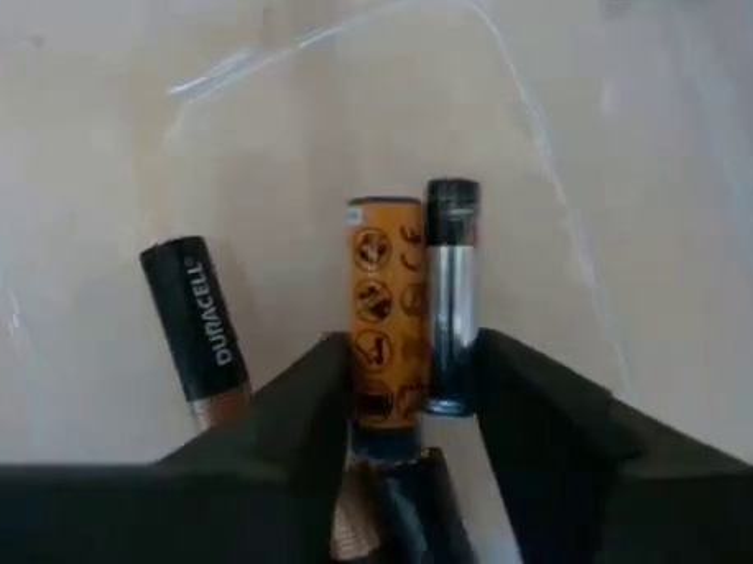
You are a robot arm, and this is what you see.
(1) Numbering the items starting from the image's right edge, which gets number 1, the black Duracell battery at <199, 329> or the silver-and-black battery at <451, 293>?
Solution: The silver-and-black battery
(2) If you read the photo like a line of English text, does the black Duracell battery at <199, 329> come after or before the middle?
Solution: Before
